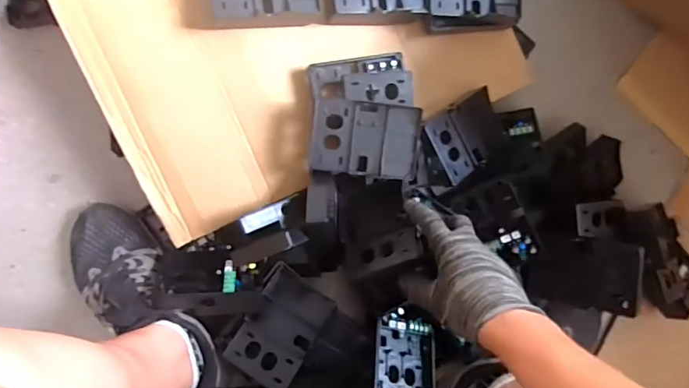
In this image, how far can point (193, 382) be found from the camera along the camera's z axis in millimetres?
542

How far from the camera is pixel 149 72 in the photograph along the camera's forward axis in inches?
20.72

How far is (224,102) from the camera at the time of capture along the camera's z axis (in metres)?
0.558

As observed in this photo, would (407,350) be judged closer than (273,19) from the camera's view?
No

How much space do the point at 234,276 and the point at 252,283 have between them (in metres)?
0.024

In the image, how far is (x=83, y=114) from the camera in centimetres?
66.3

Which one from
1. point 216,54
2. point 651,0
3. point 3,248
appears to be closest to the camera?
point 216,54

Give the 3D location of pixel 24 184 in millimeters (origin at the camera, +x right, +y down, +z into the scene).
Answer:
(-415, -13, 602)

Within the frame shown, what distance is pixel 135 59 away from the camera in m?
0.522

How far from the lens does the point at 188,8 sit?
0.532 m

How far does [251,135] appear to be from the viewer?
0.573 metres

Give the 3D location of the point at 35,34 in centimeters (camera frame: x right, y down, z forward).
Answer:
(-41.3, -21.3, 60.9)

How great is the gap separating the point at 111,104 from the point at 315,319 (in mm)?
367

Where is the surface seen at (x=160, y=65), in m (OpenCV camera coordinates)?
(-0.212, -0.148, 0.530)

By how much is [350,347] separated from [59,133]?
493 mm

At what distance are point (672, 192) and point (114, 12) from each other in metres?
0.820

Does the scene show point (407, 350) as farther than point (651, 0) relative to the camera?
No

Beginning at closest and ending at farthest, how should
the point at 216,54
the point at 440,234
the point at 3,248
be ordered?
the point at 440,234
the point at 216,54
the point at 3,248

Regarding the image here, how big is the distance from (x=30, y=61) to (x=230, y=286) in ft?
1.334

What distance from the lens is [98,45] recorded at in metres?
0.512

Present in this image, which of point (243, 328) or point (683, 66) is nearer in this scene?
point (243, 328)

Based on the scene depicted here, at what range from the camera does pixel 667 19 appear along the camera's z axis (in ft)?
2.382

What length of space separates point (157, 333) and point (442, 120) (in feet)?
1.341
